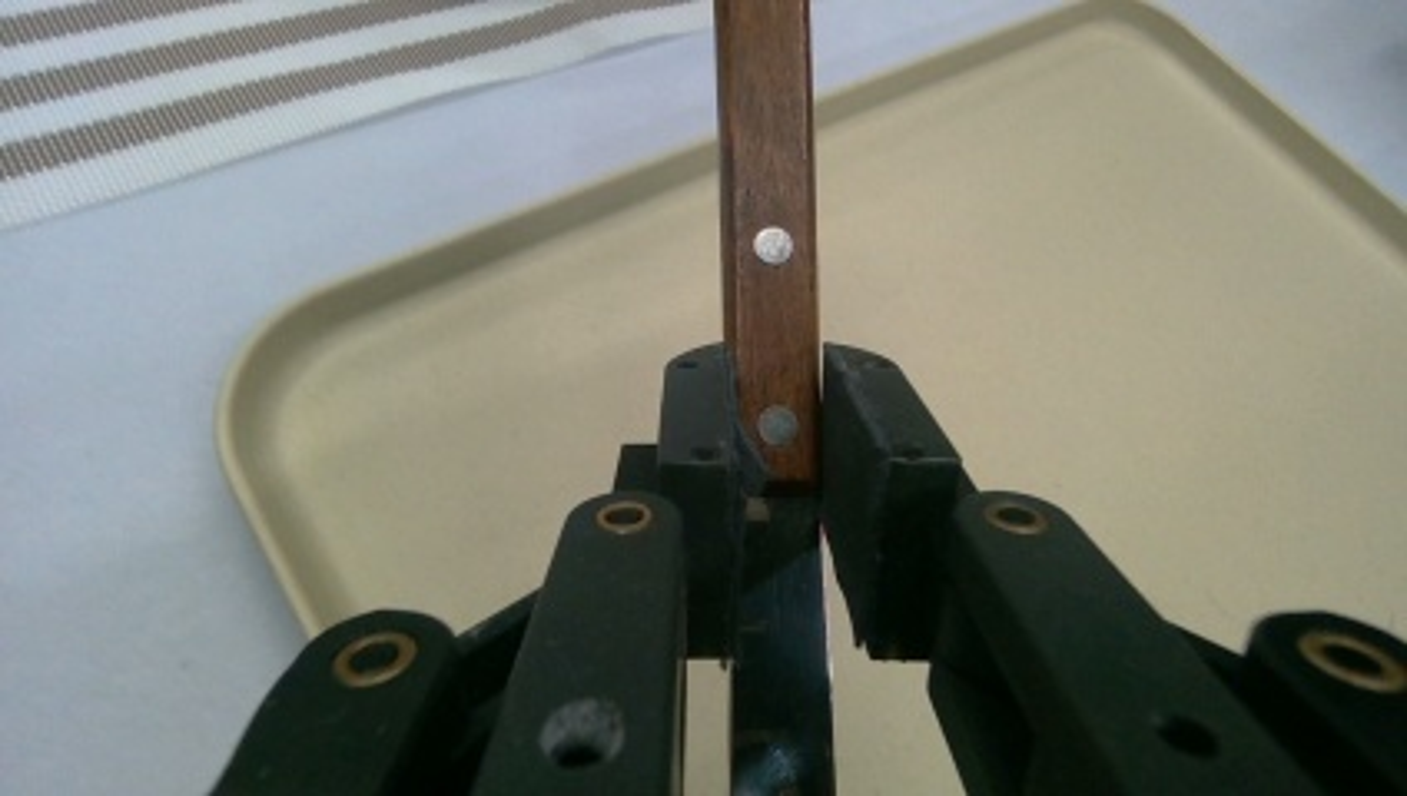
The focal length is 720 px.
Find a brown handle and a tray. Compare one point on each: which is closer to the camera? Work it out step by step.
Brown handle: pixel (774, 306), depth ≈ 10.1 cm
Tray: pixel (1116, 260), depth ≈ 24.5 cm
Compare the depths: 10.1 < 24.5
Closer: brown handle
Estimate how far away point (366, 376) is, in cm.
16.7
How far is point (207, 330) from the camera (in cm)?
16.7
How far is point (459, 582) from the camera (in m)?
0.15
